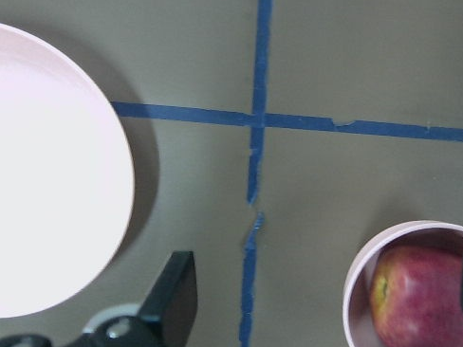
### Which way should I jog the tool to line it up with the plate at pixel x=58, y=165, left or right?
That's left.

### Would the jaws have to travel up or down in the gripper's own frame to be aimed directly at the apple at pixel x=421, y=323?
Shift down.

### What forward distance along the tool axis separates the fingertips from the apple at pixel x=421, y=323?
10.8 cm from the fingertips.

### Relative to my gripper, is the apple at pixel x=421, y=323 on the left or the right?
From what I can see, right.

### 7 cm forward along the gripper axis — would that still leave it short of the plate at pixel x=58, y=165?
yes

